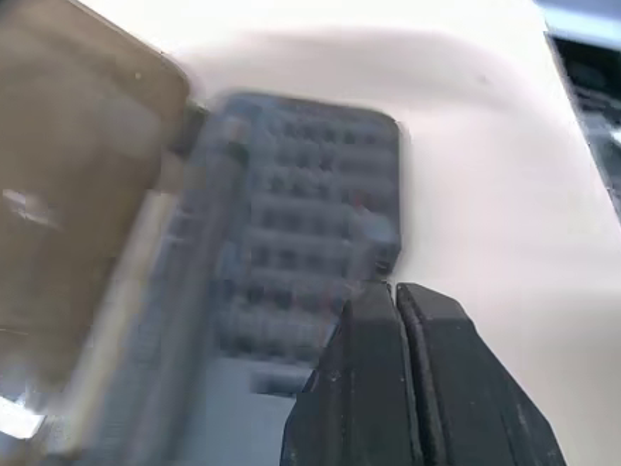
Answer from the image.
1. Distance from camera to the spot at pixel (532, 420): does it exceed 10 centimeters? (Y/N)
N
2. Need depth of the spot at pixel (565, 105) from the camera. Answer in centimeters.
30.8 centimeters
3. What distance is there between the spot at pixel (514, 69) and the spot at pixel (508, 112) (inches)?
1.8 inches
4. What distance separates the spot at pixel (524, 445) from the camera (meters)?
0.059 meters
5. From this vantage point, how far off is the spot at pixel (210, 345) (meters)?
0.169 meters
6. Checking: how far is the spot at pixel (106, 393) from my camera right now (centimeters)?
15.8 centimeters
